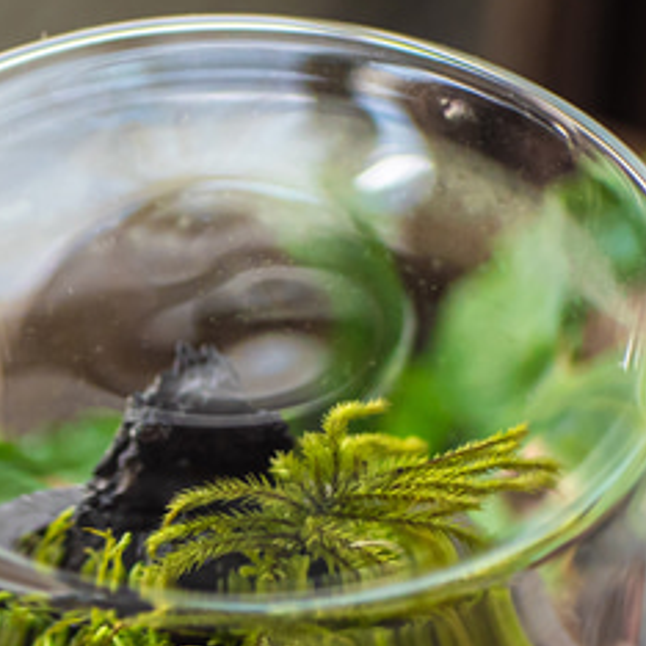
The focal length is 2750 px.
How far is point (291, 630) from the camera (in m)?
0.274
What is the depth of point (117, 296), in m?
0.324
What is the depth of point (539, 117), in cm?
32.3
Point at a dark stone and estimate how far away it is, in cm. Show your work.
Pixel: (175, 448)
Edges: (64, 564), (238, 393)
Apparent size = sqrt((238 - 64)^2 + (564 - 393)^2) = 244 px
Physical size: about 2.7 cm
Distance from the camera = focal length * physical size / apparent size = 2750 * 2.7 / 244 = 30.4 cm
